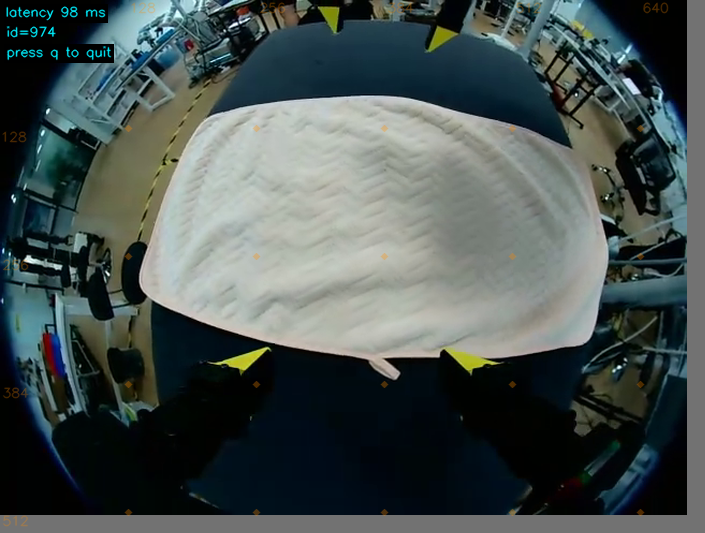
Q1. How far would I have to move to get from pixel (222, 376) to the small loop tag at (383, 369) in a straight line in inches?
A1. 6.8 inches

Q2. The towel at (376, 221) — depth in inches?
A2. 8.9 inches

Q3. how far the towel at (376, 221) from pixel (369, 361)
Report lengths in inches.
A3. 5.5 inches

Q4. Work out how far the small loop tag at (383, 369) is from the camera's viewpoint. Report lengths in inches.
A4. 8.2 inches

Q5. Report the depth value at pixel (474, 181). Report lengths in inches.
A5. 8.8 inches

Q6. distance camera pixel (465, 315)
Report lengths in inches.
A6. 8.1 inches

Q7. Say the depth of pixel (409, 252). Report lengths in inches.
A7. 8.7 inches

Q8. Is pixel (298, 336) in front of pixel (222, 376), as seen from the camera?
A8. nope

